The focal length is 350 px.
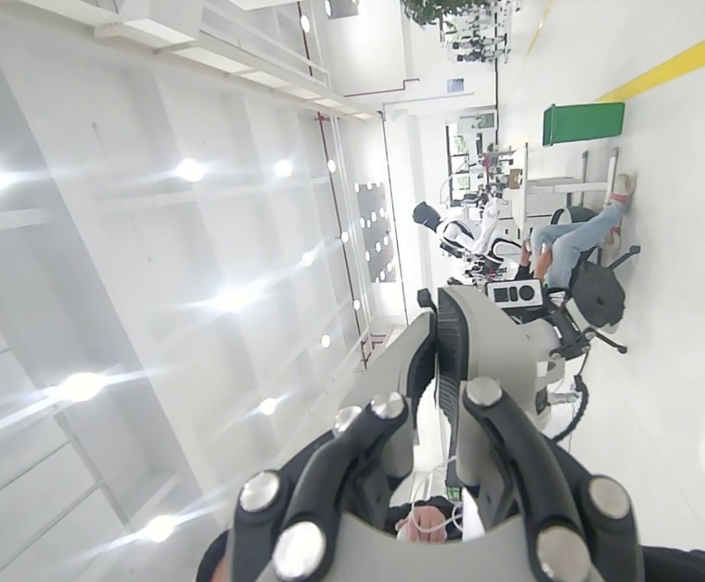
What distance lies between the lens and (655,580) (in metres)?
0.579

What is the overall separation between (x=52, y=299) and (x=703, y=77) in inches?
197.67

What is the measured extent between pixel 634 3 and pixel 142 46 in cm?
585.6

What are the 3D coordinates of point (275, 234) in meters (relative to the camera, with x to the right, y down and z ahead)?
(-1.146, -0.885, 6.108)

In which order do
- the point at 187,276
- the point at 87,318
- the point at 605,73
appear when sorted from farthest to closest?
the point at 187,276 → the point at 87,318 → the point at 605,73

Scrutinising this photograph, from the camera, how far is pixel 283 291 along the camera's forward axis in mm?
6134

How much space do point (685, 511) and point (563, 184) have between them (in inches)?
81.16

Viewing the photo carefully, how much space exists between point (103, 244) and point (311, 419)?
13.114 ft

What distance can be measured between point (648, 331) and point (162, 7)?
20.491ft

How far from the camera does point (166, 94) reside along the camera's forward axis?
519.2 centimetres

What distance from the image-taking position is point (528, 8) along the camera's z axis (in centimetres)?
458.4

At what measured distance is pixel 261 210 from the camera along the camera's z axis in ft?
19.539

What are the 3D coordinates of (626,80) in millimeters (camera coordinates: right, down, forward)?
(1731, -1342, 1909)

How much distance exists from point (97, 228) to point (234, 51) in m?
3.319

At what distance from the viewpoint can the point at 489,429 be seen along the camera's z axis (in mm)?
74

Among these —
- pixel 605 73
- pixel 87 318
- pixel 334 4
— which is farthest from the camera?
pixel 334 4

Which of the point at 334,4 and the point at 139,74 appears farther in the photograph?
the point at 334,4

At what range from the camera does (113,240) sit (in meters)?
4.332

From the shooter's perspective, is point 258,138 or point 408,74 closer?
point 258,138

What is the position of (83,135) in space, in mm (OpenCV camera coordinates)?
(-2623, -1573, 4414)

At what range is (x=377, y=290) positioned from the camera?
27.538 ft

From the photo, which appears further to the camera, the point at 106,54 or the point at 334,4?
the point at 334,4

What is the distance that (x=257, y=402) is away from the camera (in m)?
5.502
